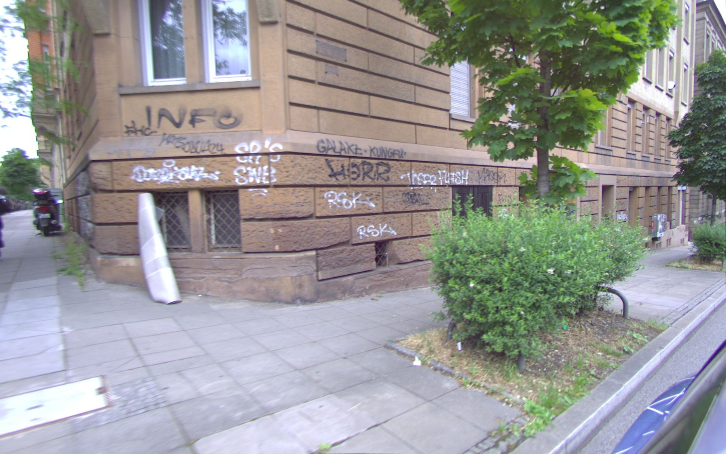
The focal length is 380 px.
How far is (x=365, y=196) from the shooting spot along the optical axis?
19.8ft

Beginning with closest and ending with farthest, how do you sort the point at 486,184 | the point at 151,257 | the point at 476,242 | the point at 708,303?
the point at 476,242, the point at 151,257, the point at 708,303, the point at 486,184

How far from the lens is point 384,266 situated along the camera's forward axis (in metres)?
6.45

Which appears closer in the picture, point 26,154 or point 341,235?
point 341,235

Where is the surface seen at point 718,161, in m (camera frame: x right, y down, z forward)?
(10.52, -1.71, 10.97)

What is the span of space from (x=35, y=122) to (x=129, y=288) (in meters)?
3.19

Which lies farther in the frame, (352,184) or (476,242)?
(352,184)

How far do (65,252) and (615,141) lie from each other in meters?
17.0

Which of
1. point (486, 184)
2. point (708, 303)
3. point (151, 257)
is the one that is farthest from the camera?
point (486, 184)

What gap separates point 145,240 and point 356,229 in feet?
9.85

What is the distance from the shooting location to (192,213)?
17.7ft

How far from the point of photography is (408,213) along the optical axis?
6.67 meters

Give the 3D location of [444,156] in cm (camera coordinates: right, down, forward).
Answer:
(168, -123, 729)

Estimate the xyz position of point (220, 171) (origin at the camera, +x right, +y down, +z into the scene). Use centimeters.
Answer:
(-192, -69, 524)

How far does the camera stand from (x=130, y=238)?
5.43 meters

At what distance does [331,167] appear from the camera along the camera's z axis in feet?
18.3

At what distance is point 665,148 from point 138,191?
2326 cm

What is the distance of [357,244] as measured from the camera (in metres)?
5.95

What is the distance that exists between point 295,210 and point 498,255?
2914 millimetres

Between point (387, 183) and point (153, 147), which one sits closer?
point (153, 147)

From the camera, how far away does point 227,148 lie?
5.19m

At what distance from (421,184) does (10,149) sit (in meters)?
7.07

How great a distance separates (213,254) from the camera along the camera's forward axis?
5.31m
